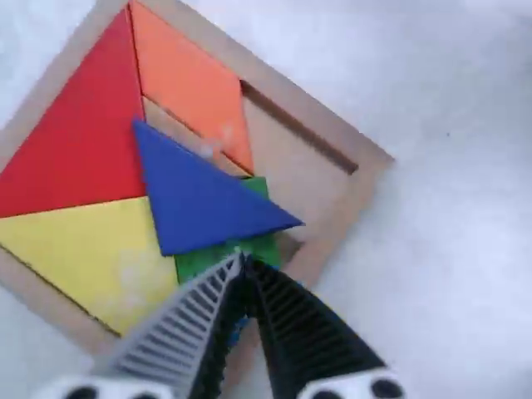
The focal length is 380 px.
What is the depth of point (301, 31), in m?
0.127
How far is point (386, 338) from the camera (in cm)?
13.2
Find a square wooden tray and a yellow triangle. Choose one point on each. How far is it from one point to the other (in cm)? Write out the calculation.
Square wooden tray: at (366, 159), depth ≈ 12.6 cm
Yellow triangle: at (92, 253), depth ≈ 12.7 cm
Offset across the image ≈ 9.7 cm
Depth offset = 12.7 - 12.6 = 0.1 cm
Distance = √(offset across the image² + depth offset²) = √(9.7² + 0.1²) = 9.7 cm
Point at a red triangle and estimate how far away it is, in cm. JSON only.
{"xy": [79, 153], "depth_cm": 12.8}
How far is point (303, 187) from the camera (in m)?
0.130
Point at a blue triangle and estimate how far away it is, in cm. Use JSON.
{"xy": [204, 200], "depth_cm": 11.9}
